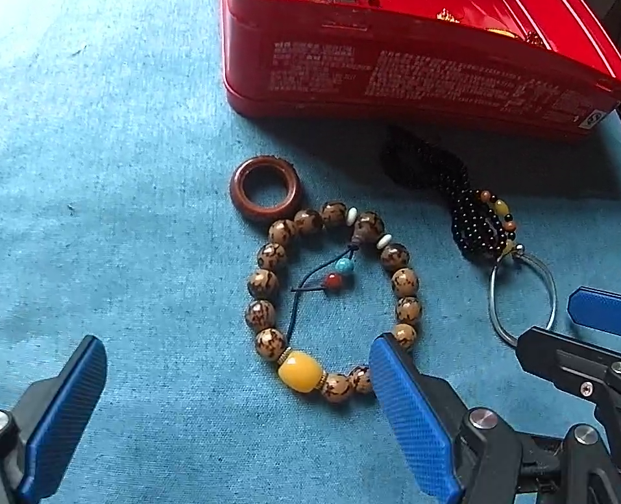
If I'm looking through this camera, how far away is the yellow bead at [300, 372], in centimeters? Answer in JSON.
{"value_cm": 13.7}
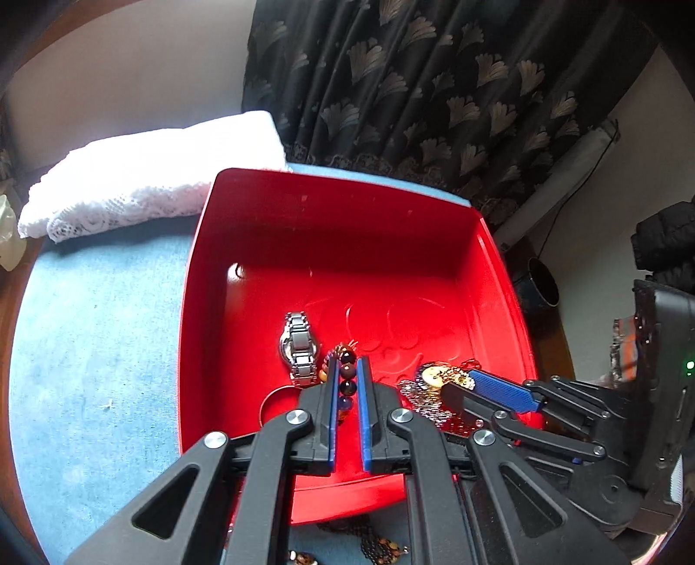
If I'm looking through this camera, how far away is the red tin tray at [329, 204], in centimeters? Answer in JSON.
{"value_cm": 22.9}
